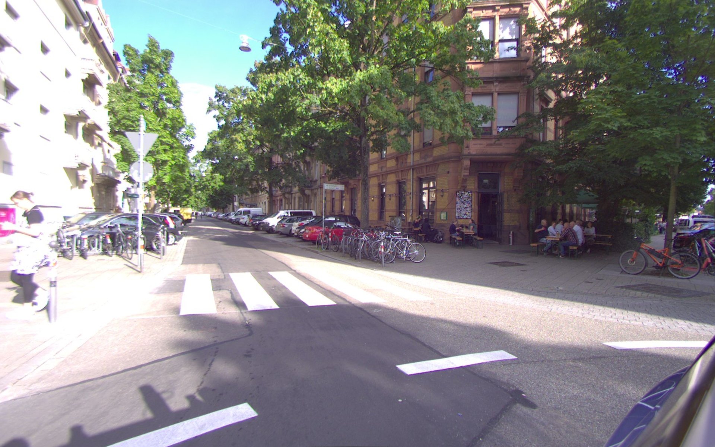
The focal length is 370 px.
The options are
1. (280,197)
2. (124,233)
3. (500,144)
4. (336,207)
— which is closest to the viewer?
(124,233)

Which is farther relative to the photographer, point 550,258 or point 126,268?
point 550,258

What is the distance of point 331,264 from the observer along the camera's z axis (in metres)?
11.8

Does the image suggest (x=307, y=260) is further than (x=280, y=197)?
No

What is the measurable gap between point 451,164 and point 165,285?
51.4ft

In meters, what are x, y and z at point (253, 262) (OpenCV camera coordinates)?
(-3.10, 1.30, 11.56)

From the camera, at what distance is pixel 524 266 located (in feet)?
36.8

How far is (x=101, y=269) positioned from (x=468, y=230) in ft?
46.6

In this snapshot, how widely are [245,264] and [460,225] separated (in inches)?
475

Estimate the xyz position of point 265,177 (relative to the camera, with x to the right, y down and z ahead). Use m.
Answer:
(-8.30, -3.81, 35.34)

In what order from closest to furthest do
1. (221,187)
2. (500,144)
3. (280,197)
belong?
(500,144) < (280,197) < (221,187)

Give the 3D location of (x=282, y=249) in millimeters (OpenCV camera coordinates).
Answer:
(-3159, 1304, 16651)

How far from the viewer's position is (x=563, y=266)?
11.4 meters

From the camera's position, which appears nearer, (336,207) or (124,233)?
(124,233)

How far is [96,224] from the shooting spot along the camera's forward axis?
12353mm

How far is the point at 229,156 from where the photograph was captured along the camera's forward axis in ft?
115

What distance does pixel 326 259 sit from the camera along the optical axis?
1307 cm

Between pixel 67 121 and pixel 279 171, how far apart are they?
673 inches

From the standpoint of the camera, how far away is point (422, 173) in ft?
72.8

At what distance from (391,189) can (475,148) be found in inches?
324

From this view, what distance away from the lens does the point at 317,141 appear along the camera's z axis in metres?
20.0

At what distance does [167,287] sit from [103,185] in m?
30.7

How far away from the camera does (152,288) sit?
7277mm
